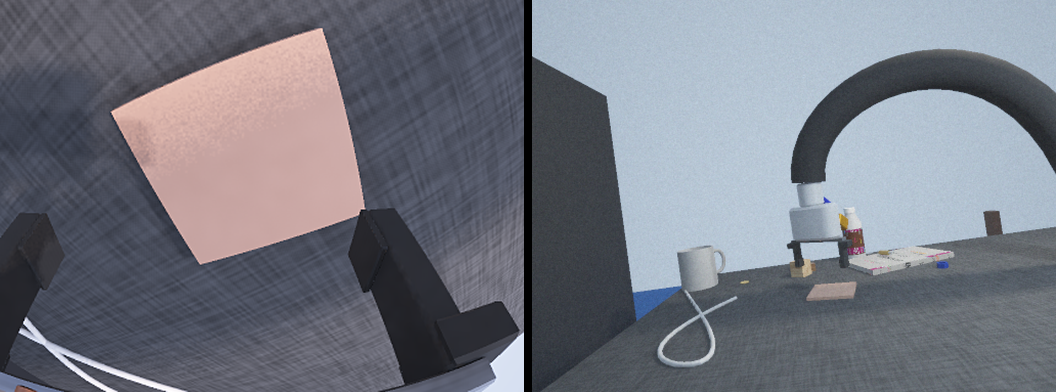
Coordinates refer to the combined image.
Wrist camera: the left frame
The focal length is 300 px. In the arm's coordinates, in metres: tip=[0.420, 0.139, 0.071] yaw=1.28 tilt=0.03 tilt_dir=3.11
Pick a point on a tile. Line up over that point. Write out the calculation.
Tile: pixel (249, 147)
Spot straight below the gripper: (208, 167)
Offset right in the image ~ 0.016 m
Offset up in the image ~ 0.008 m
Image right, in the arm's axes = (cos(yaw), sin(yaw)) = (cos(1.28), sin(1.28)) = (0.287, 0.958)
Image up, in the arm's axes = (-sin(yaw), cos(yaw)) = (-0.958, 0.287)
Move = offset right * image right + offset up * image up = 0.016 * (0.287, 0.958) + 0.008 * (-0.958, 0.287) = (-0.003, 0.018) m
Target = tip + move = (0.420, 0.139) + (-0.003, 0.018) = (0.417, 0.157) m
Distance to move = sqrt((-0.003)**2 + 0.018**2) = 0.018 m
Lined up before the move (within 0.02 m)? 0.018 < 0.02, so yes
